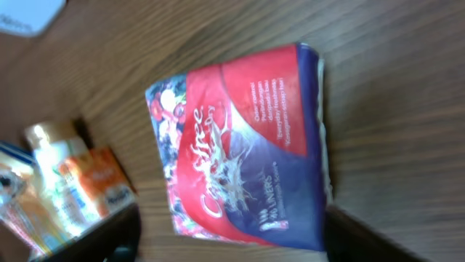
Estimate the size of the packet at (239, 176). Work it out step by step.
True size ≈ 12.6 cm
Edge pixels: (233, 60), (243, 242)
Apparent size = sqrt((243 - 233)^2 + (242 - 60)^2) = 182 px
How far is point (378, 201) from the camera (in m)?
0.177
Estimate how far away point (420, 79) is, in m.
0.151
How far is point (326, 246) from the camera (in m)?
0.090
